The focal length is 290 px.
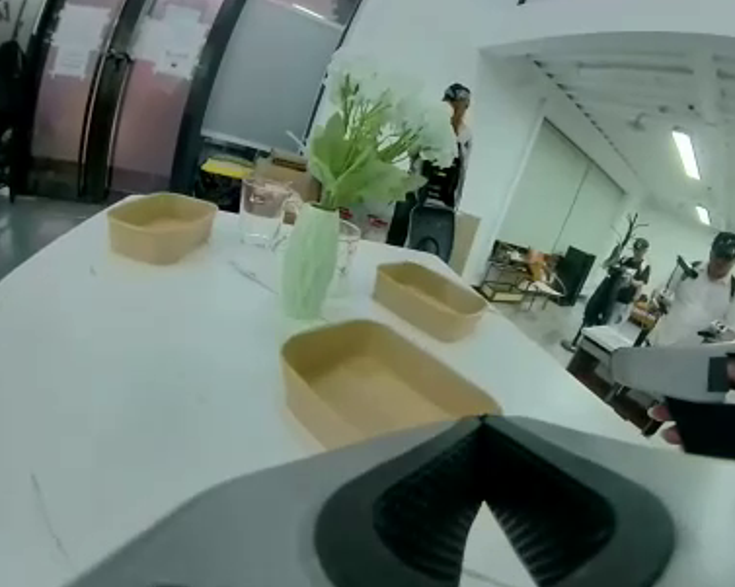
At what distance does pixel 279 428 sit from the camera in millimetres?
216

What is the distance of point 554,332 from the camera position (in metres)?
3.093

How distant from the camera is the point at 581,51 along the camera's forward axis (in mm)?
1438

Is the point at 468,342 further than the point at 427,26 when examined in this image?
No

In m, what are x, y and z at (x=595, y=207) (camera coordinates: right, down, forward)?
(3.872, -1.528, 3.939)

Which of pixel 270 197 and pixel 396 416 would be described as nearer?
pixel 396 416

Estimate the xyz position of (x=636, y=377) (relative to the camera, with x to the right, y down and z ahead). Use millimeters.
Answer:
(155, 56, 124)

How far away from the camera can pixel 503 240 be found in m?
3.648

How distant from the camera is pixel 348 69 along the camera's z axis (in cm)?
23.7

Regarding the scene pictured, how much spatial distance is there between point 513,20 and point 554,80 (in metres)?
1.070

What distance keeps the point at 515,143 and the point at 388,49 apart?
1.795m

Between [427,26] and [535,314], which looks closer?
[427,26]

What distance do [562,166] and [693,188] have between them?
7.614 feet

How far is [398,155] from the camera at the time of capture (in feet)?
0.924

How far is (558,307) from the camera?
404.7 cm

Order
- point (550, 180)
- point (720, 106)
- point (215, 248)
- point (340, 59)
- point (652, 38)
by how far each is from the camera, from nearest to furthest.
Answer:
point (340, 59), point (215, 248), point (652, 38), point (720, 106), point (550, 180)

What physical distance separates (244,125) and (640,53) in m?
3.348

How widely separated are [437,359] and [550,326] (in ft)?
12.302

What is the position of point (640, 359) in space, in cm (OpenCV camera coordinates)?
(15.7, 4.5, 12.4)

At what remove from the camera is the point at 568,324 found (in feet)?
11.179

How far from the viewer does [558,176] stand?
11.203 feet

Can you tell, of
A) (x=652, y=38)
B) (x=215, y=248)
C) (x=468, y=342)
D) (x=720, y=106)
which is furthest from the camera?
(x=720, y=106)

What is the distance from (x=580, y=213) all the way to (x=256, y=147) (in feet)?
15.401
